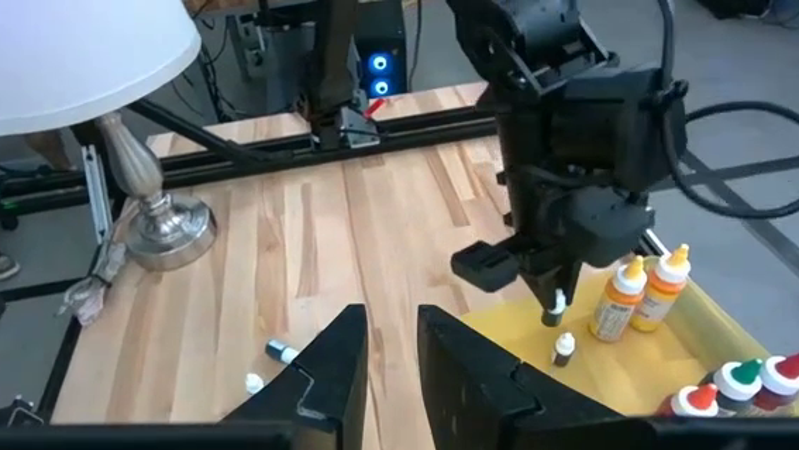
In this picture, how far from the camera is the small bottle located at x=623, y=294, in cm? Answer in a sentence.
The camera is separated from the small bottle located at x=623, y=294 by 44.9 cm.
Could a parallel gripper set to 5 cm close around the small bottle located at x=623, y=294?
Yes.
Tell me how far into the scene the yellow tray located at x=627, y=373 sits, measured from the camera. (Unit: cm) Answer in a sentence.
Relative to the camera, the yellow tray located at x=627, y=373 sits at a depth of 47.6 cm.
